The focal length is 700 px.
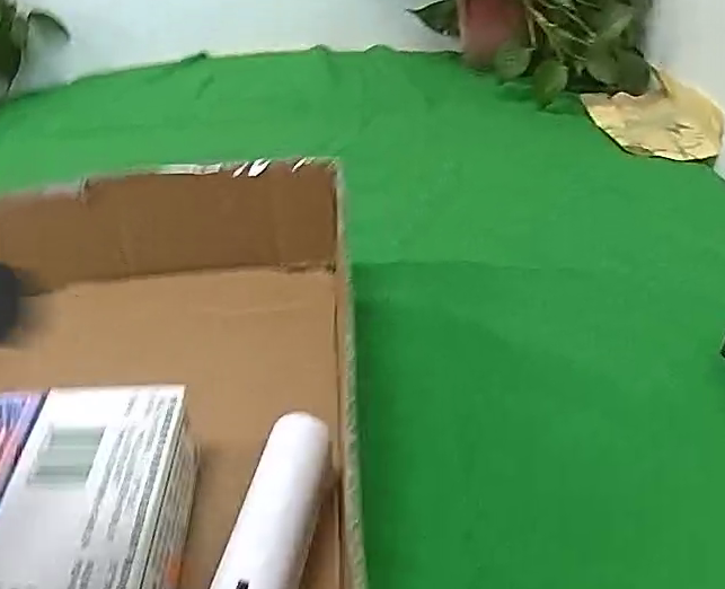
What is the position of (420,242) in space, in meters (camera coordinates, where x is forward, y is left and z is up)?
(0.444, -0.037, 0.034)

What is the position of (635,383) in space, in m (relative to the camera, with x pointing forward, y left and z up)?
(0.324, -0.135, -0.036)

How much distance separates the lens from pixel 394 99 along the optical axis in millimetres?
741

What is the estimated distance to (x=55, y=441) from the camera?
21.7 centimetres

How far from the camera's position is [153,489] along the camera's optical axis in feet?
0.65

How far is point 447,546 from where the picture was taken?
238 mm

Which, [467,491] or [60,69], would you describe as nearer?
[467,491]

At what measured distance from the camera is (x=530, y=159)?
585 mm

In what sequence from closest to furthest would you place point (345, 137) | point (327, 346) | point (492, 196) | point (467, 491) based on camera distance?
point (467, 491), point (327, 346), point (492, 196), point (345, 137)

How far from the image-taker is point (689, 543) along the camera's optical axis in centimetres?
23.9

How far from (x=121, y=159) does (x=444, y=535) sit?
501 millimetres

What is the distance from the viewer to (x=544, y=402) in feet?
1.01

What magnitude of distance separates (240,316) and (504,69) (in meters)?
0.52

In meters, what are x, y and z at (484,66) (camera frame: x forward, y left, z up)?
(0.862, -0.163, 0.299)

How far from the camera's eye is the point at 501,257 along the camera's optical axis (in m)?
0.43

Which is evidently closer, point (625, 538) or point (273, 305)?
point (625, 538)

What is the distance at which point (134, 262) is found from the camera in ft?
1.28

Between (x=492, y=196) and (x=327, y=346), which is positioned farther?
(x=492, y=196)

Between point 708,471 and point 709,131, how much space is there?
47.3 cm

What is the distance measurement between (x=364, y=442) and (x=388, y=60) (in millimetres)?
748

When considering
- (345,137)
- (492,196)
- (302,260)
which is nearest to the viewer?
(302,260)

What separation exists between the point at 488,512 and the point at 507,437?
4.5 cm

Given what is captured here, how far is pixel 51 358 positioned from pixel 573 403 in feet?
0.84
